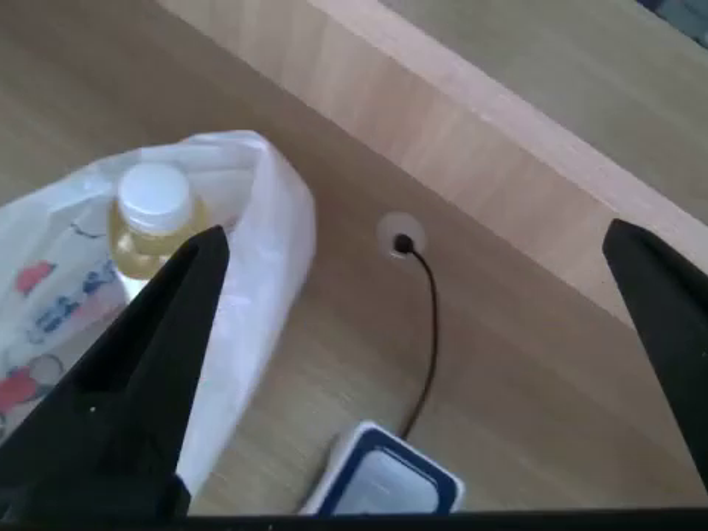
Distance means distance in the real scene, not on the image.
How much distance lies between point x=28, y=71 and point x=31, y=56, point to point?
18 millimetres
how far away is point x=118, y=33 from the camera in this shot
491 millimetres
Compute the depth of point x=95, y=102 in camera coordinates.
452 millimetres
Where along the depth axis is point x=50, y=33, counting from the camera?
471 millimetres
What's the depth of point x=636, y=366 in this frame?
502 millimetres
